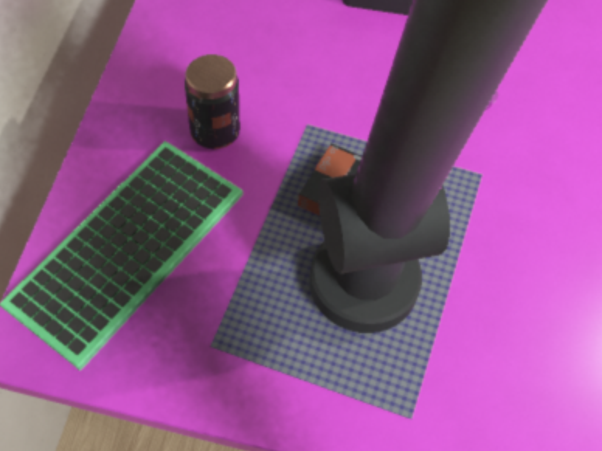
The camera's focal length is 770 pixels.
What's the camera depth reading for the spot at [312, 231] in centimetres? No need to be exact. Format: JSON
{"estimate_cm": 96}
What's the distance to the spot at [159, 225] from the camera position in centimetres? No need to be exact. Format: JSON
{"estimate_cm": 93}
For this image, is the camera closer to the keyboard at [120, 254] or not, when compared with the spot at [2, 186]? Format: JSON
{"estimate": true}
Estimate the true distance between the keyboard at [120, 254] and the jar at [213, 101]. In centimetres, please. No need to be exact. Format: JSON
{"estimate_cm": 22}
Hey, which is nearer the camera, the spot at [73, 110] or the spot at [166, 169]? Format: JSON
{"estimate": "spot at [166, 169]"}
Would you say the spot at [55, 290] or the spot at [349, 143] is farther from the camera? Format: JSON
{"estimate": "spot at [349, 143]"}
